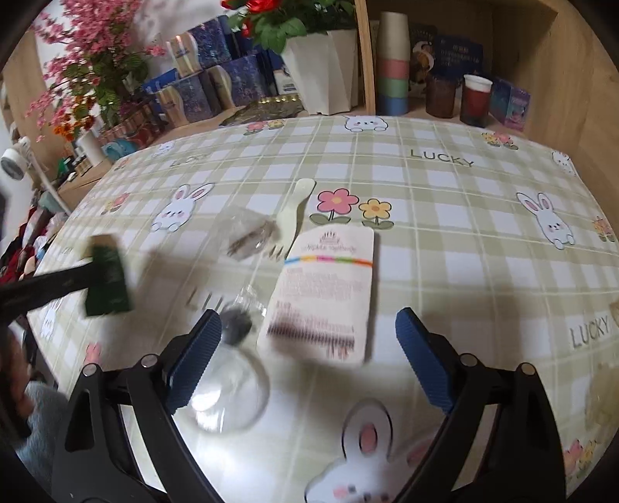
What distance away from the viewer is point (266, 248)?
0.683ft

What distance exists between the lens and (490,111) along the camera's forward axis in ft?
1.359

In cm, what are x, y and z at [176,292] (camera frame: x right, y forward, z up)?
(-12.2, 19.2, -4.0)

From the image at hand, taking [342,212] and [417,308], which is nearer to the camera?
[417,308]

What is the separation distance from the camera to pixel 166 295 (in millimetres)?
191

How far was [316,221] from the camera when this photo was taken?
8.63 inches

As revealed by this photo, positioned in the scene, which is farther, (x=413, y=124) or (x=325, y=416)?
(x=413, y=124)

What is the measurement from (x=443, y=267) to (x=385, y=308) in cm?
6.1

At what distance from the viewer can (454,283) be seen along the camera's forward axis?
0.158 meters

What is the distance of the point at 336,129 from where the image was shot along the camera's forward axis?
34.1 cm

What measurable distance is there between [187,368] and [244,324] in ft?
0.303

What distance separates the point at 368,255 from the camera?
0.172m

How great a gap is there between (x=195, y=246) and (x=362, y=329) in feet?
0.587

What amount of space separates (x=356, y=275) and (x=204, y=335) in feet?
0.347

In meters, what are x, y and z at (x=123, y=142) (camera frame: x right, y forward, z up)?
(-0.622, 0.556, 0.352)

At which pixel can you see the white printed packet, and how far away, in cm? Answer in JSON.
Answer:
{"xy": [325, 294], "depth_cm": 15.6}

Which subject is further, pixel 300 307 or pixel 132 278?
pixel 132 278

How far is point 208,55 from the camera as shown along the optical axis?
48.6 cm
